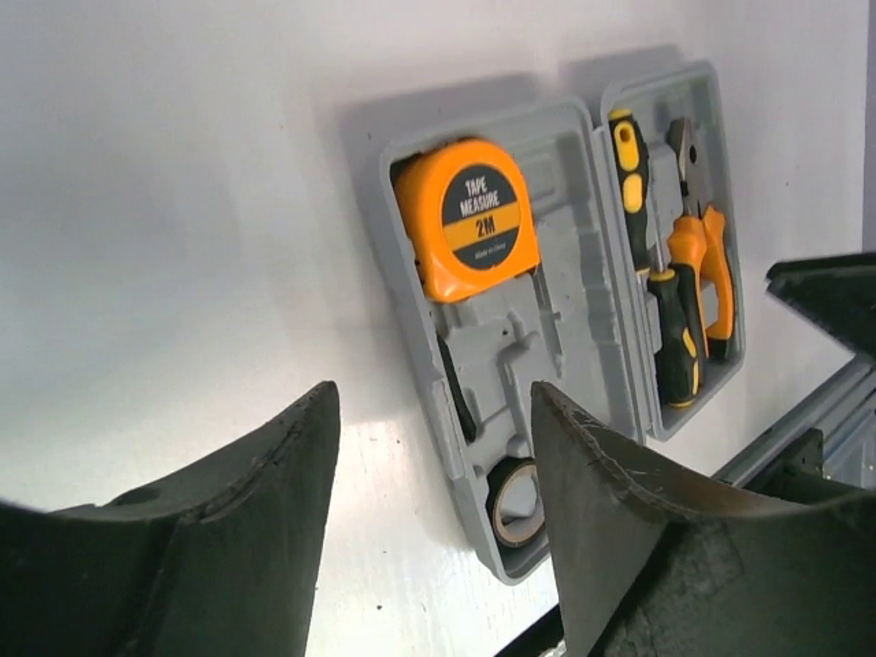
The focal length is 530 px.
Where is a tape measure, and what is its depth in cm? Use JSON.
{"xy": [463, 199], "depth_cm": 20.0}
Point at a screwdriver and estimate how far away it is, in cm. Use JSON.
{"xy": [676, 363], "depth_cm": 30.7}
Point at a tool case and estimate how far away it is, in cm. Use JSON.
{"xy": [570, 325], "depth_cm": 26.4}
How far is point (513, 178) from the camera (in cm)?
21.5
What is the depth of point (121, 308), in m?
0.158
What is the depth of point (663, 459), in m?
0.092
